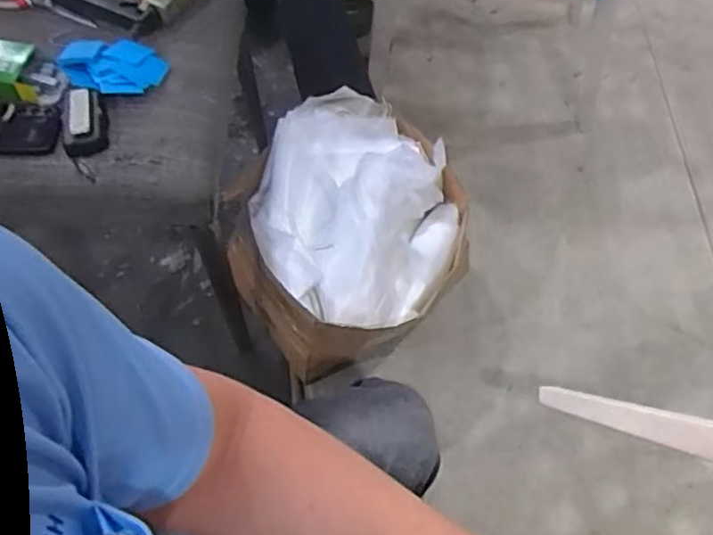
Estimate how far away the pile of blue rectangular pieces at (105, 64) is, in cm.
91.9
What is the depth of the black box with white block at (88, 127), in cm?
86.0
